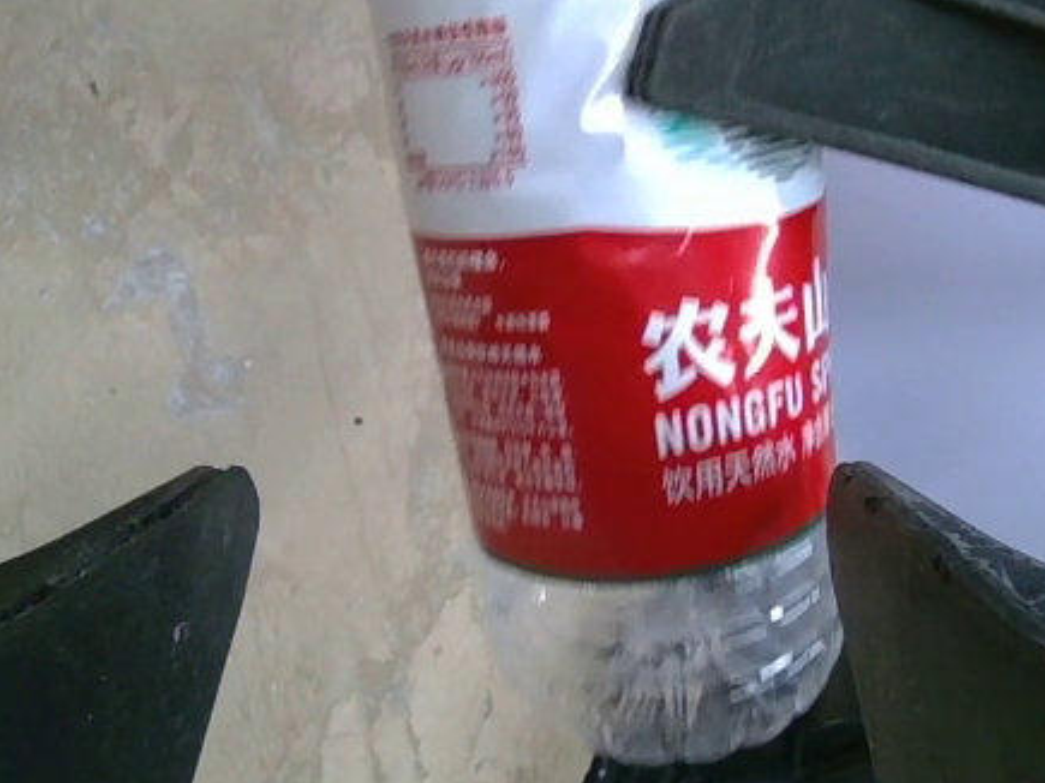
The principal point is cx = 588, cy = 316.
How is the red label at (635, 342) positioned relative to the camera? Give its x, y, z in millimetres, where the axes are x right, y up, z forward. (6, -4, 142)
